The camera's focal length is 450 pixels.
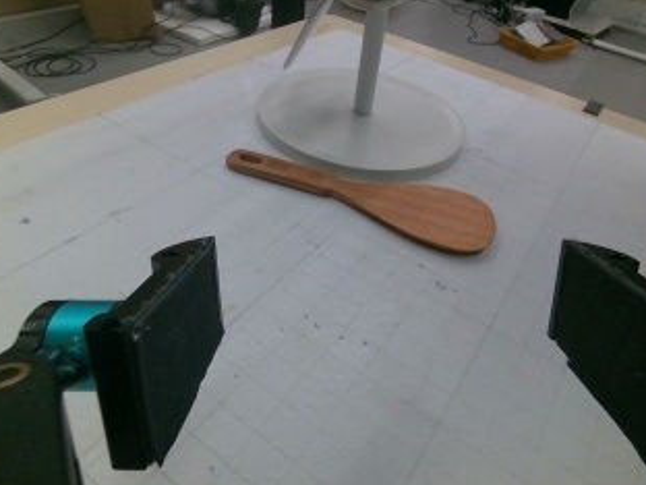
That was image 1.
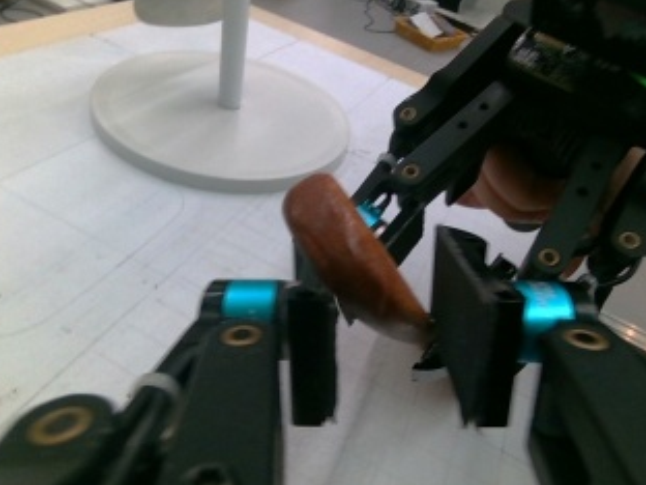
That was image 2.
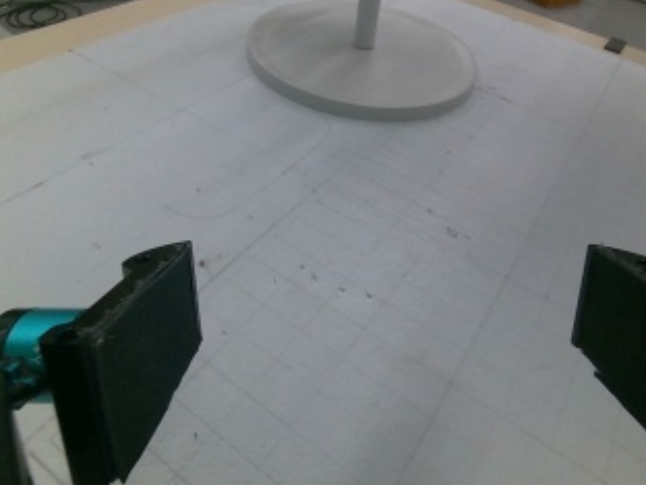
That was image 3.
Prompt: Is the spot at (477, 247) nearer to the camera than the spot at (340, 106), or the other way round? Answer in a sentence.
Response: Between the spot at (340, 106) and the spot at (477, 247), the one closer to the camera is the spot at (477, 247).

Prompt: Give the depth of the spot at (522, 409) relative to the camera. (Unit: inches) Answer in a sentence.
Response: From where the picture was taken, the spot at (522, 409) is about 7.7 inches away.

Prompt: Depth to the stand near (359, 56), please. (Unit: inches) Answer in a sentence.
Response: Relative to the camera, the stand near (359, 56) sits at a depth of 15.3 inches.

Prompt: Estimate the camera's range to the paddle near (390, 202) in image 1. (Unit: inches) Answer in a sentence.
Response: From the lens, the paddle near (390, 202) in image 1 is about 13.8 inches away.

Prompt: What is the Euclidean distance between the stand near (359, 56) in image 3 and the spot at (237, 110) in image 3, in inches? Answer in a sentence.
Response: Measured in 3D, the distance from the stand near (359, 56) in image 3 to the spot at (237, 110) in image 3 is 5.0 inches.

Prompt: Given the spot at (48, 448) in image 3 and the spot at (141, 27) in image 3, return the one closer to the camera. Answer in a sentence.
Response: Of the spot at (48, 448) in image 3 and the spot at (141, 27) in image 3, the camera is closer to the spot at (48, 448) in image 3.

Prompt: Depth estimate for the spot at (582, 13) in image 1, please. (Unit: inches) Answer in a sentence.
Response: The spot at (582, 13) in image 1 appears at a camera distance of 112.1 inches.

